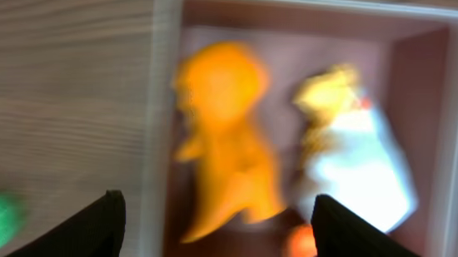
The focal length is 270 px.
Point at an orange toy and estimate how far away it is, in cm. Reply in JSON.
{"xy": [221, 86], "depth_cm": 18.8}
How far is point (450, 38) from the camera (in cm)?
17.8
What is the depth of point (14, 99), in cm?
24.8
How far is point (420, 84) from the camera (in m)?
0.202
